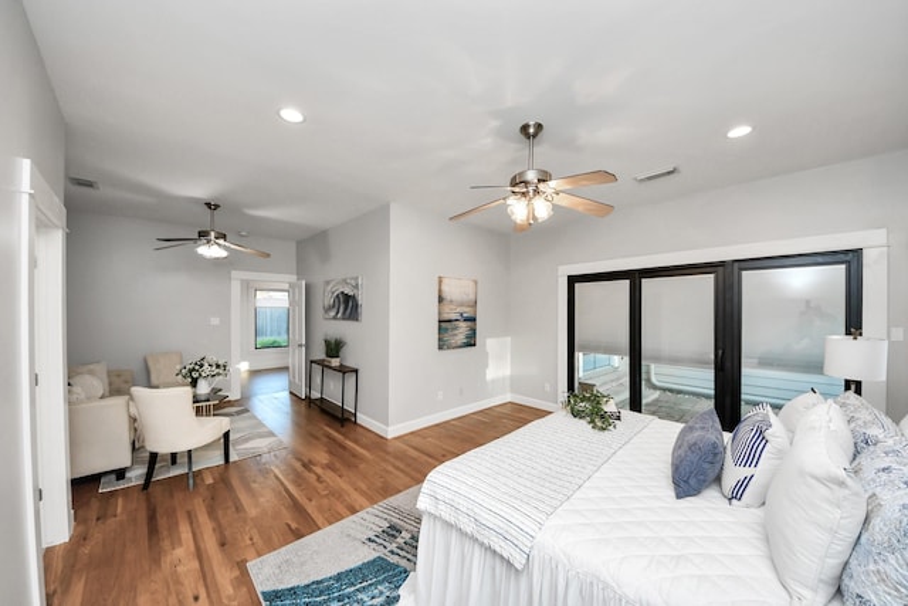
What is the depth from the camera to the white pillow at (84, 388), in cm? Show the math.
Edges: (68, 389), (104, 389)
True size parallel to the image plane ≈ 35.8 cm
Size in pixels = 104 - 68 = 36 px
Focal length ≈ 340 px
Distance from the camera = focal length · true size / size in pixels = 340 · 35.8 / 36 = 338.1 cm
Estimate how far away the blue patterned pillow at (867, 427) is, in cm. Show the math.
Edges: (848, 390), (873, 445)
True size parallel to the image plane ≈ 26.7 cm
Size in pixels = √((873 - 848)² + (445 - 390)²) = 60 px
Distance from the camera = focal length · true size / size in pixels = 340 · 26.7 / 60 = 151.3 cm
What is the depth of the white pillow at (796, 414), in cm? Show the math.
Edges: (818, 391), (785, 429)
True size parallel to the image plane ≈ 29.0 cm
Size in pixels = √((818 - 785)² + (429 - 391)²) = 50 px
Distance from the camera = focal length · true size / size in pixels = 340 · 29.0 / 50 = 197.2 cm
